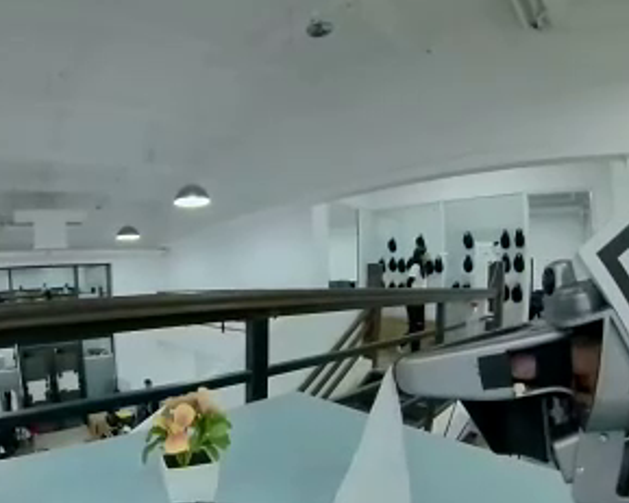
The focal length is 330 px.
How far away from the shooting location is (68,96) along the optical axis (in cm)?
298.7

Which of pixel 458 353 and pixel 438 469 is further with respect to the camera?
pixel 438 469

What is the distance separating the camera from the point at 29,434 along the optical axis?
3549mm

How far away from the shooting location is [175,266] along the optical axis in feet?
21.338

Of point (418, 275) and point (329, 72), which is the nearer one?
point (329, 72)

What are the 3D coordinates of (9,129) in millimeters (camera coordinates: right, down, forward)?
(-3463, -1789, 2916)

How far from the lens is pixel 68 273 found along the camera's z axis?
5.214m

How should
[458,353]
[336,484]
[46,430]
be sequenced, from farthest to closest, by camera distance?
[46,430] → [336,484] → [458,353]

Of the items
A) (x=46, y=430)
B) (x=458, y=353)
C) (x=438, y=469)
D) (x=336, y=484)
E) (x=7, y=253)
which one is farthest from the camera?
(x=7, y=253)

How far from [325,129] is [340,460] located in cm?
409.7

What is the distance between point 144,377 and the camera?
6033 millimetres

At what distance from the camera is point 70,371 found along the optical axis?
544.1 cm

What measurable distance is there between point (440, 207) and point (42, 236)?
636.1 centimetres

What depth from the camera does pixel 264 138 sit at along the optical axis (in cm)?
468.1

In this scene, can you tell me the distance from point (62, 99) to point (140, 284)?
4.122 m

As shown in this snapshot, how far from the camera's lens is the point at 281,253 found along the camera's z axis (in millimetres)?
5045

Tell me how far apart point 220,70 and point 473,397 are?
13.567 feet

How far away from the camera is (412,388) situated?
0.207 meters

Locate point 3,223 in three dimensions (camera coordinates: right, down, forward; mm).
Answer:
(-5126, -837, 4055)

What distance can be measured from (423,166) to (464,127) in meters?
0.582

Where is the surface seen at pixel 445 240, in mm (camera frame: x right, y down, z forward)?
(1770, -184, 4749)

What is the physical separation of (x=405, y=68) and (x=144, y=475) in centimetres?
388.1

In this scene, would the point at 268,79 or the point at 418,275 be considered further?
the point at 418,275
